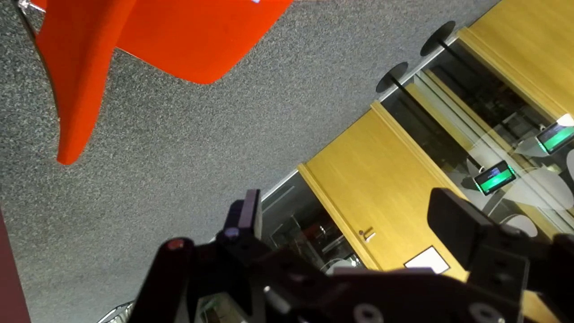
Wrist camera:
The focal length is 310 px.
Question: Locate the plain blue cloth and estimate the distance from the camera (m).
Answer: no plain blue cloth visible

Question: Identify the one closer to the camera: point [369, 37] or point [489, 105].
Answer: point [369, 37]

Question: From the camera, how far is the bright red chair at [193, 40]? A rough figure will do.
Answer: 0.7 m

